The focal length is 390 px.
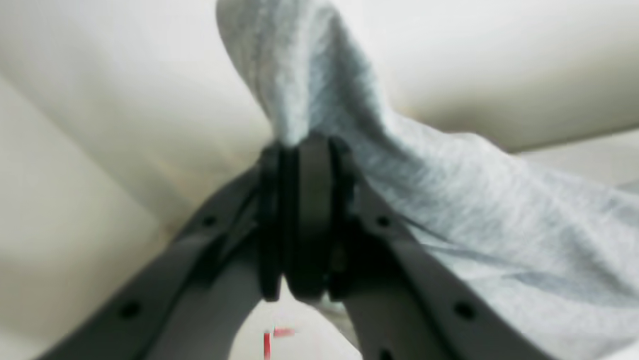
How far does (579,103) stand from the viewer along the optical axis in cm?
65.8

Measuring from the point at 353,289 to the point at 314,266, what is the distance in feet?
0.037

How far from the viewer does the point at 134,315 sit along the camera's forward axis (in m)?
0.062

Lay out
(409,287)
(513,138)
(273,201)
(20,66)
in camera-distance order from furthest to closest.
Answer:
(513,138) > (20,66) > (273,201) > (409,287)

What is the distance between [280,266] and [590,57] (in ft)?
2.235

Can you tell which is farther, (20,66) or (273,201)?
(20,66)

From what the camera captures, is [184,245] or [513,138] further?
[513,138]

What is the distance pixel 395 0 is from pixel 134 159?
515 millimetres

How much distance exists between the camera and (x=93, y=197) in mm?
670

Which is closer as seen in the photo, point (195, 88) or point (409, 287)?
point (409, 287)

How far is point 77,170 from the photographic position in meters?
0.650

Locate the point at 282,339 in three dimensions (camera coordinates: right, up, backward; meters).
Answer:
(-0.056, -0.236, -0.563)

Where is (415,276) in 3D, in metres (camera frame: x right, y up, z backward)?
(0.018, -0.018, -0.072)

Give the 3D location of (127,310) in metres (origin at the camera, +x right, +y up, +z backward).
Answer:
(-0.032, -0.022, -0.063)

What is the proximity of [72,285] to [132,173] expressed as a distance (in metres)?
0.221

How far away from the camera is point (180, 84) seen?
58.3cm

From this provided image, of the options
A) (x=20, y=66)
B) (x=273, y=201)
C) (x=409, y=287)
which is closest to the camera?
(x=409, y=287)

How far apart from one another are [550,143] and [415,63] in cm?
32.2

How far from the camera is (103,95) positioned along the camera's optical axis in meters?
0.588

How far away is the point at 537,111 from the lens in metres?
0.665

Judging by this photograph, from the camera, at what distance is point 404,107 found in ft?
2.120

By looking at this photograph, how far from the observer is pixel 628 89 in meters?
0.642

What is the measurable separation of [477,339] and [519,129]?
28.37 inches
